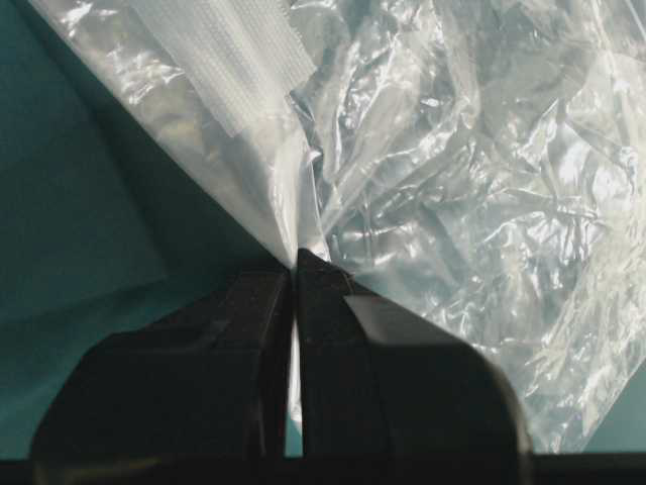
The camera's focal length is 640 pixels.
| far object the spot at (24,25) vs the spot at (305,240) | spot at (305,240) |
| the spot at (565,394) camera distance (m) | 0.207 |
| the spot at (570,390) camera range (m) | 0.208 |
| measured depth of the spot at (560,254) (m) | 0.200 |
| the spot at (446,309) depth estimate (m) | 0.183 |
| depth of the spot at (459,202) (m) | 0.184 |
